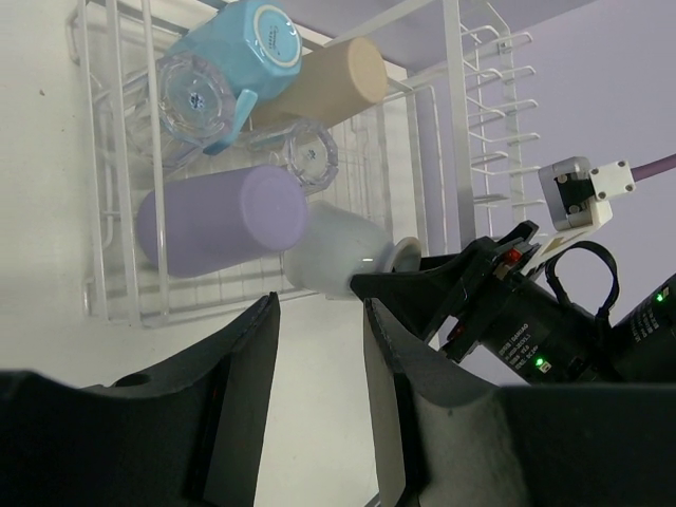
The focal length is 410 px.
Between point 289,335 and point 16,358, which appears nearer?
point 16,358

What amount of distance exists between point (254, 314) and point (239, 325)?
1.0 cm

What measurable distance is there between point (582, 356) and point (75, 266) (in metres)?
0.382

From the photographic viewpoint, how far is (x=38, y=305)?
0.322 metres

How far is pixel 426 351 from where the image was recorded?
0.097m

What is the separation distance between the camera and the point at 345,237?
348mm

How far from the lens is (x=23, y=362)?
0.312 metres

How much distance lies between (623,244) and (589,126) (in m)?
0.190

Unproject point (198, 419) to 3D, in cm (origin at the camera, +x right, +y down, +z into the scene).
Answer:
(-2.3, 2.7, 6.7)

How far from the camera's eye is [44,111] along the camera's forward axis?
1.090ft

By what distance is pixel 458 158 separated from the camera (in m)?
0.367

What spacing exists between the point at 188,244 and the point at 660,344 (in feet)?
0.964

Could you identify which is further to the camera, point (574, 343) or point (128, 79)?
point (128, 79)

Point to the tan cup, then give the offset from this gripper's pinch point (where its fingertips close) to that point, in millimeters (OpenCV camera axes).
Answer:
(334, 74), offset (4, -183, 226)

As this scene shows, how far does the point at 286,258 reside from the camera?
378 millimetres

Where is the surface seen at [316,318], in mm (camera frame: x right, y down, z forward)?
(-27, 83, 555)

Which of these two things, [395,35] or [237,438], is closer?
[237,438]

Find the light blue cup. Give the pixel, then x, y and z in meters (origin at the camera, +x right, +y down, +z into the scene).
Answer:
[248, 42], at (-0.064, -0.157, 0.301)

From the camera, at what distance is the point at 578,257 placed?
671 millimetres
